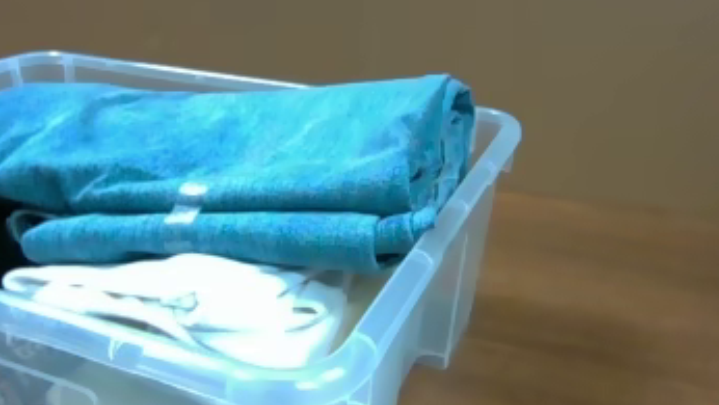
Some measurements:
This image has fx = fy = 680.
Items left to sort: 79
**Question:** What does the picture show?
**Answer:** A clear plastic bin holds folded blue-teal fabric and a bundle of white material, with a brown surface and background around it.

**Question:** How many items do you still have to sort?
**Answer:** 79 items

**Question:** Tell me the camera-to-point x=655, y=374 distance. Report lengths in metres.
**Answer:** 0.393 meters

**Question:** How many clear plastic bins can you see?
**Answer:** I can see one clear plastic bin.

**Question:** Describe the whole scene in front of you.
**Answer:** A clear plastic bin sits on a brown, wood-like surface in front of a plain brownish background. Inside it, folded blue-teal fabric lies behind a bunched white item. Something dark is also partly visible at the left edge.

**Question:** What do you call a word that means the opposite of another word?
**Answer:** It is called an antonym.

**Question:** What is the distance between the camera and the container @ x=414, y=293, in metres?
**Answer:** 0.227 meters

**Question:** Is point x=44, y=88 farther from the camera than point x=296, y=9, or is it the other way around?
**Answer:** point x=296, y=9

